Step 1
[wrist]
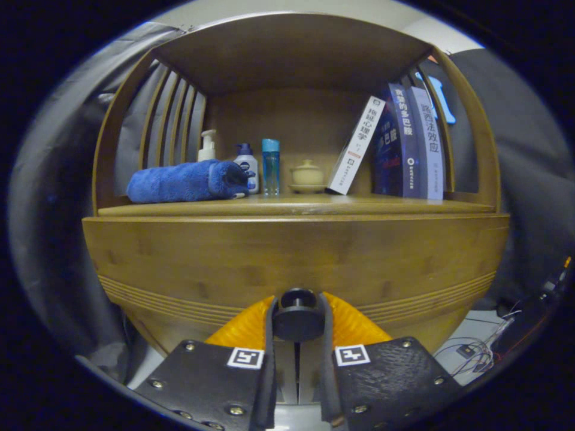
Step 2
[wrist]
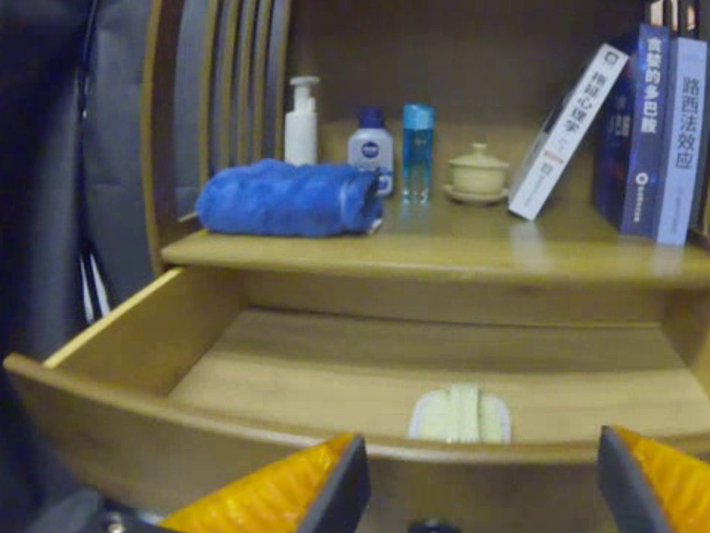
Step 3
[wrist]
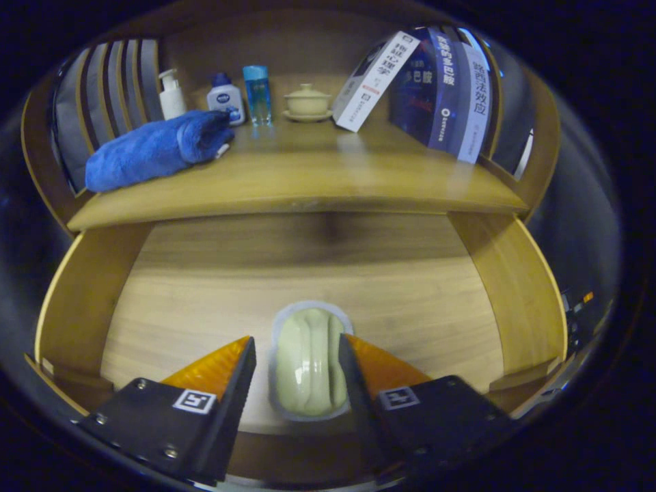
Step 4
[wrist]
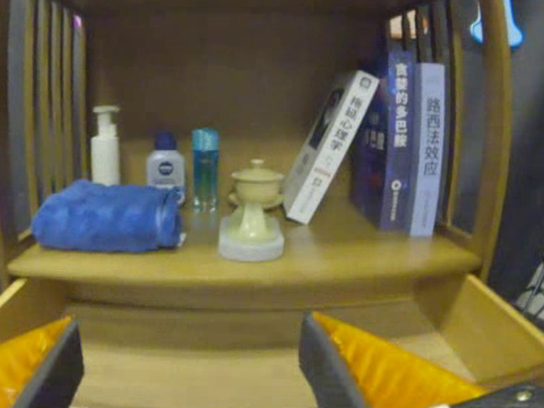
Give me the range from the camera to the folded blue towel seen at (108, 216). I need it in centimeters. 45.3 cm
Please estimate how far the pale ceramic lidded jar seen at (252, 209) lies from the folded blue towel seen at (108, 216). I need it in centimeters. 16.2 cm
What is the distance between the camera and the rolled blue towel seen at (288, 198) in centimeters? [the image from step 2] 44.3 cm
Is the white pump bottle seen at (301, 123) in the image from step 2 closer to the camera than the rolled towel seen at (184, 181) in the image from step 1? Nope
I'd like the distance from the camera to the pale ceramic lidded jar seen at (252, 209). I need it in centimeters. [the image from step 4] 49.1 cm
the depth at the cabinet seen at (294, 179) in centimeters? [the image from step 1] 40.9 cm
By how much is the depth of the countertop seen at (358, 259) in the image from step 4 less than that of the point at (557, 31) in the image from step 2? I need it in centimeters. 10.4 cm
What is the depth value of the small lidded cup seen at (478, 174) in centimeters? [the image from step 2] 57.5 cm
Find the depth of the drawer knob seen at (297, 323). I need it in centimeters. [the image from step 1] 11.3 cm
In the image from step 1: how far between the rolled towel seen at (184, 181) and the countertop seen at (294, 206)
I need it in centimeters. 15.5 cm
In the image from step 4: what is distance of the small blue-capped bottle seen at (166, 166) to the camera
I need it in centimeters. 66.2 cm
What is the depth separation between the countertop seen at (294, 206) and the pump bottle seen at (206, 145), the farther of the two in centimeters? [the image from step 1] 26.8 cm
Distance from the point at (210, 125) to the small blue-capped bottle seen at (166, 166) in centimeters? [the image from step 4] 12.5 cm
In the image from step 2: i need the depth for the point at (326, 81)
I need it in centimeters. 68.0 cm
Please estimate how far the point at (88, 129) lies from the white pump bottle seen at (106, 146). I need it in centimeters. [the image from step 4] 7.8 cm
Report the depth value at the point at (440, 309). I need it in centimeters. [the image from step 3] 22.8 cm
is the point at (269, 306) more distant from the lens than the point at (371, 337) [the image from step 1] Yep
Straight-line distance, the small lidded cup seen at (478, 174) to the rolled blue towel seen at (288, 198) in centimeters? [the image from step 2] 25.8 cm
